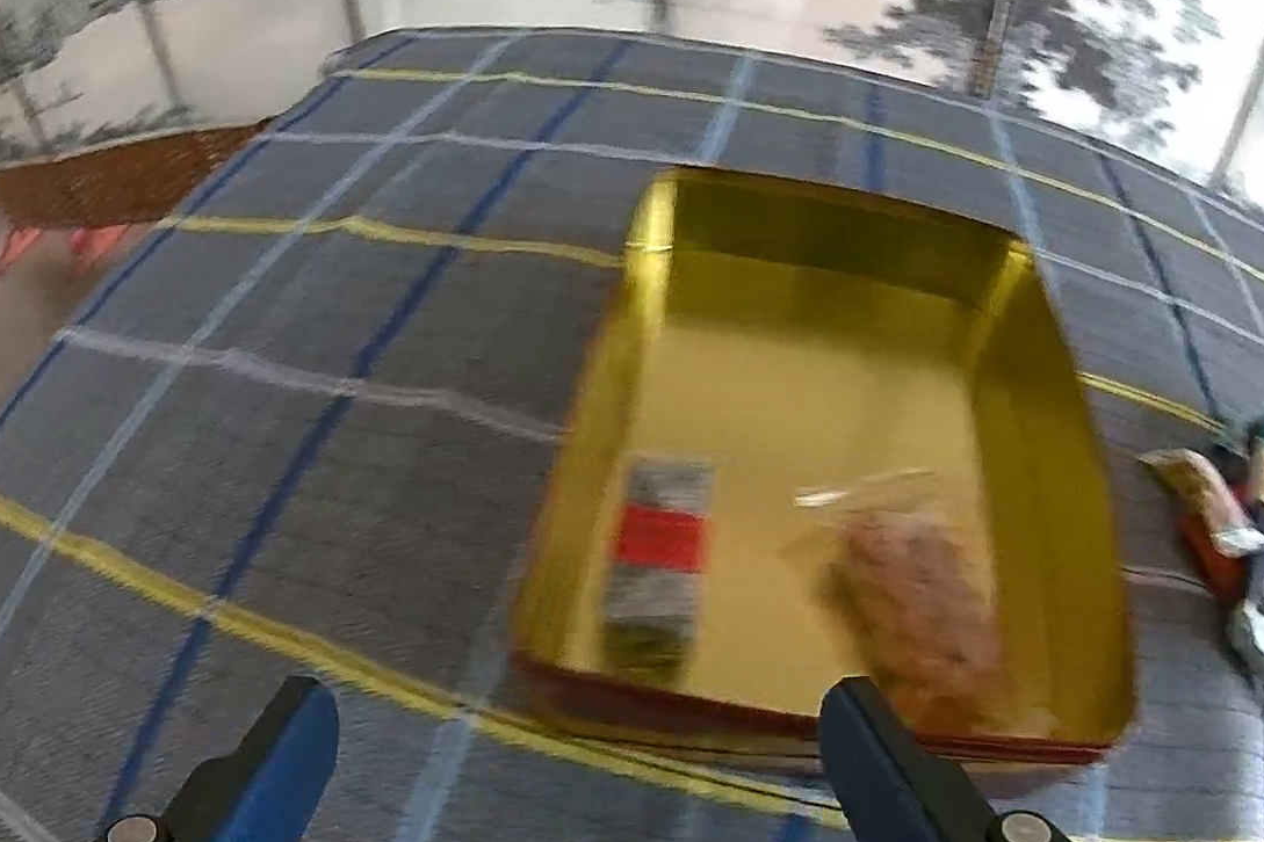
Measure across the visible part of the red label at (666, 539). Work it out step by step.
Physical size ≈ 2.3 cm
Edges: (618, 533), (702, 545)
Apparent size = √((702 - 618)² + (545 - 533)²) = 85 px
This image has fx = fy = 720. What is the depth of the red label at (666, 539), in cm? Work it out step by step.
Depth = focal length × physical size / apparent size = 720 × 2.3 / 85 = 19.5 cm
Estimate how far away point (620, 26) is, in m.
0.92
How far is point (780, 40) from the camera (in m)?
0.86
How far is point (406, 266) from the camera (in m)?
0.33
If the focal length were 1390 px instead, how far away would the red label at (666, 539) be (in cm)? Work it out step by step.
Depth = focal length × physical size / apparent size = 1390 × 2.3 / 85 = 37.6 cm
